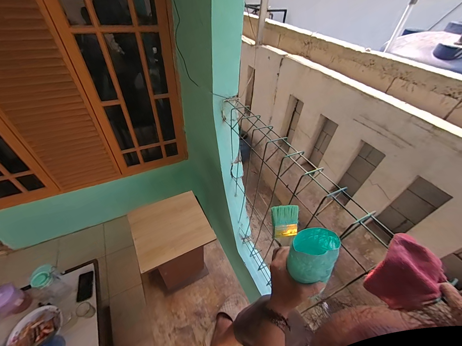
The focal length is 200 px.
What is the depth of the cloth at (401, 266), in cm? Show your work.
Opposite edges: (383, 259), (440, 298)
Actual span ≈ 17.1 cm
Apparent span = sqrt((440 - 383)^2 + (298 - 259)^2) = 69 px
Distance from the camera = focal length * actual span / apparent span = 200 * 17.1 / 69 = 49.6 cm
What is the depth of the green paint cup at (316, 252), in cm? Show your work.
Opposite edges: (312, 227), (312, 284)
Actual span ≈ 11.7 cm
Apparent span = 284 - 227 = 57 px
Distance from the camera = focal length * actual span / apparent span = 200 * 11.7 / 57 = 41.1 cm
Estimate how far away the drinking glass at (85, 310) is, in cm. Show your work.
Opposite edges: (75, 309), (96, 309)
Actual span ≈ 11.5 cm
Apparent span = 96 - 75 = 21 px
Distance from the camera = focal length * actual span / apparent span = 200 * 11.5 / 21 = 109.5 cm
